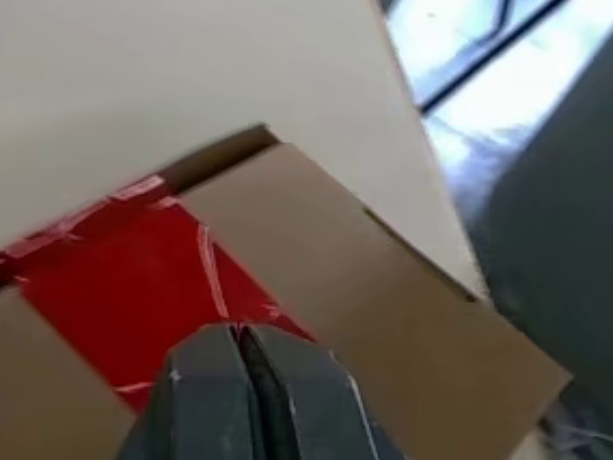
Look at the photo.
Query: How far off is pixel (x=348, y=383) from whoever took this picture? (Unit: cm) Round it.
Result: I'd estimate 8 cm.
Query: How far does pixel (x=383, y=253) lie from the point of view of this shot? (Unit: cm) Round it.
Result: 17 cm.
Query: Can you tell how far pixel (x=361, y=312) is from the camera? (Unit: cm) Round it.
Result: About 16 cm from the camera.
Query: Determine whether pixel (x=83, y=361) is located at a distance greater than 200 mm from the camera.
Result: No
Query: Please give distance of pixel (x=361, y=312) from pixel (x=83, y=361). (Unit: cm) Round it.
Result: It's about 5 cm.
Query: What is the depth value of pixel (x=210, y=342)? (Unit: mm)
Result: I'd say 85 mm.
